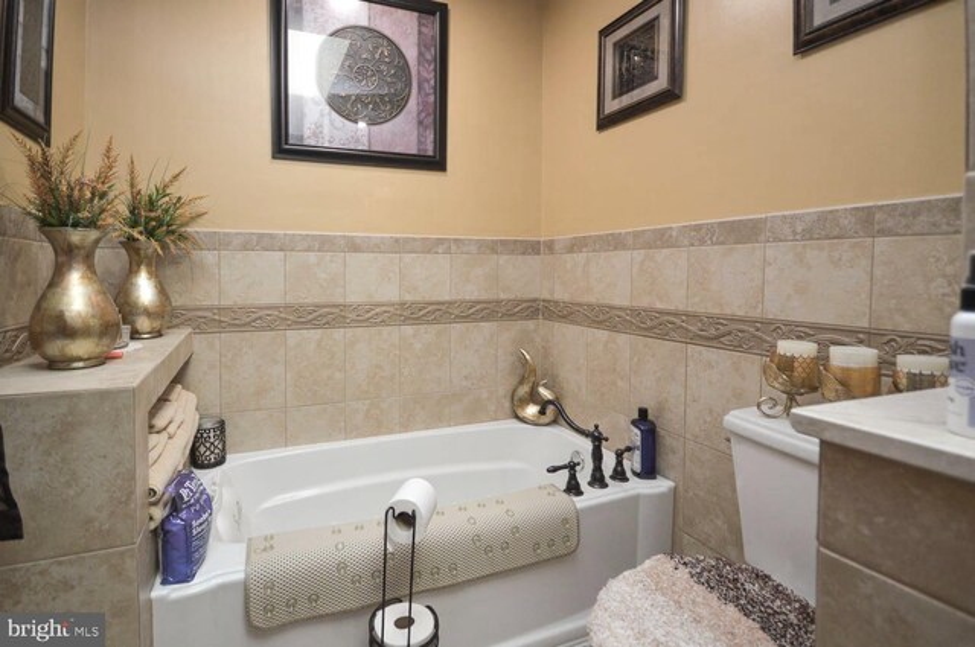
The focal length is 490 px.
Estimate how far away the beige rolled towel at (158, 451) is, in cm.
128.2
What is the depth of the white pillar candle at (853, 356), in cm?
105.2
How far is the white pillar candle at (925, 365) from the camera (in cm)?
96.8
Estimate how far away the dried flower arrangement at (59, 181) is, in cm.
113.2
